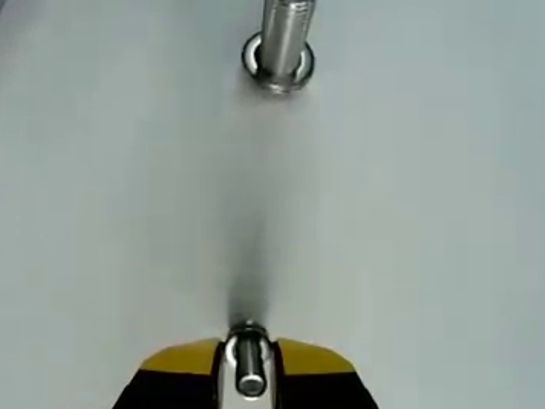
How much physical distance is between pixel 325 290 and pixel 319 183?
52 millimetres

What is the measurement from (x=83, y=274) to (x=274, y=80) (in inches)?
5.36

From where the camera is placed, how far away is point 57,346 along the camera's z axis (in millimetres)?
133

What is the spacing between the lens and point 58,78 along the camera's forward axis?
0.508ft

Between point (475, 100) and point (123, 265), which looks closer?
point (123, 265)

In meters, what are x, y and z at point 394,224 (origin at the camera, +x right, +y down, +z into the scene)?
(0.063, 0.010, 0.159)

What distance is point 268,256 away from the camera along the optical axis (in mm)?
151

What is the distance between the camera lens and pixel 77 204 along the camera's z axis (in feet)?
0.478

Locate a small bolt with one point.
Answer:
(250, 362)

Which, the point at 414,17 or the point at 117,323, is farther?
the point at 414,17

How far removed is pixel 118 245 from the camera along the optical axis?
0.145 m

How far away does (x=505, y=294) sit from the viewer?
0.528 ft

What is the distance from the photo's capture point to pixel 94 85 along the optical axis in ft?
0.512

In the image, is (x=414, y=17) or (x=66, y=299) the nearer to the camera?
(x=66, y=299)

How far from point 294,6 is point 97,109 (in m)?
0.118

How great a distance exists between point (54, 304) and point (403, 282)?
183mm

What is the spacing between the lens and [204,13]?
168mm

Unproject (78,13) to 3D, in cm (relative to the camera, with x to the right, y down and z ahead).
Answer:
(-12.7, -13.1, 16.3)
